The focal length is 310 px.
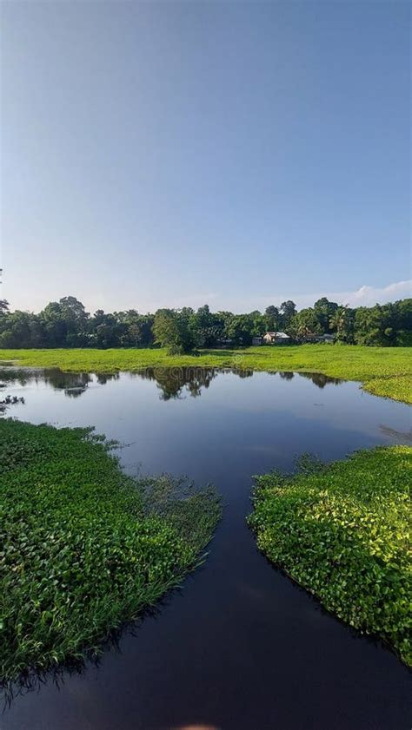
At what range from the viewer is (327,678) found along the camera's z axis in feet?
14.0

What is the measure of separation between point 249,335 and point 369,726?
59479 mm

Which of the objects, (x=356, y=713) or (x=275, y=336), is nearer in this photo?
(x=356, y=713)

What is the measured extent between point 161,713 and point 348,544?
3766 mm

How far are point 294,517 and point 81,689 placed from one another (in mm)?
4587

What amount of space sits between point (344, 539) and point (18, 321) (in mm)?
71772

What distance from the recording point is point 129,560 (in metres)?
5.77

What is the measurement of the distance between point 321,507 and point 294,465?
4096 millimetres

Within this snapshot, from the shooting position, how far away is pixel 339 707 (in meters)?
3.95

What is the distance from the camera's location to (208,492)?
30.0ft

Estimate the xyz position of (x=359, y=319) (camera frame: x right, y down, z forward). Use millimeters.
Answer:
(32075, -9450, 64688)

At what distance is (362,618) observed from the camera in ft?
15.9

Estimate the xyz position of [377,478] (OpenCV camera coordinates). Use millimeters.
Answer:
(4976, 3301, 8969)

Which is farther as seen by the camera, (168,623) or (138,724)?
(168,623)

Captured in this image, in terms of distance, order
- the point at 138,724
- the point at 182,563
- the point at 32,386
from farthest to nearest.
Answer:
1. the point at 32,386
2. the point at 182,563
3. the point at 138,724

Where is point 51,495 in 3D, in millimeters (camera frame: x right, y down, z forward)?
(-3872, 3272, 7766)

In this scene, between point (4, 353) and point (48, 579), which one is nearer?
point (48, 579)

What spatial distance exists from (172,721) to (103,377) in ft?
93.6

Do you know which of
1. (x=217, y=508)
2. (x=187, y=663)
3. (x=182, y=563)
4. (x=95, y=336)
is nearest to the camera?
(x=187, y=663)

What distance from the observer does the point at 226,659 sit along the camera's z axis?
4.54 meters

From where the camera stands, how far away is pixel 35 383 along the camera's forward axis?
27594 millimetres

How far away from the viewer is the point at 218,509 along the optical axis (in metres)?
8.29

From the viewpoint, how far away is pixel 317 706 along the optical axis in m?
3.95
